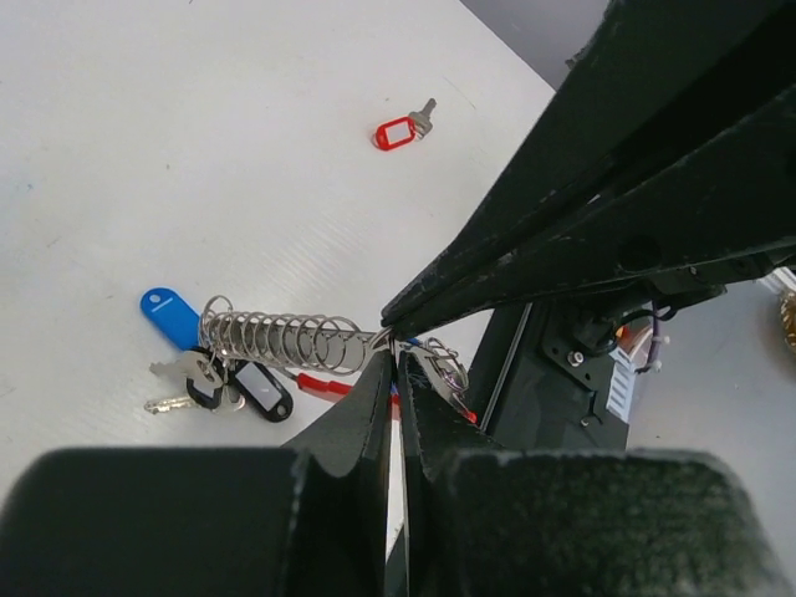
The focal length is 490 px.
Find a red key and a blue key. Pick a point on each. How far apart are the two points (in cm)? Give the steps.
Red key: at (401, 129), depth ≈ 43.6 cm
Blue key: at (168, 314), depth ≈ 28.2 cm
Difference in the image plane ≈ 21.1 cm
Depth difference = 43.6 - 28.2 = 15.4 cm
Straight-line distance = sqrt(difference in the image plane^2 + depth difference^2) = sqrt(21.1^2 + 15.4^2) = 26.1 cm
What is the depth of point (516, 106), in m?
0.544
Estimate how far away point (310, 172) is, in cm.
37.7
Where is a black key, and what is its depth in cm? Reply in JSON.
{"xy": [261, 389], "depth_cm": 29.8}
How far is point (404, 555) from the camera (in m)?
0.063
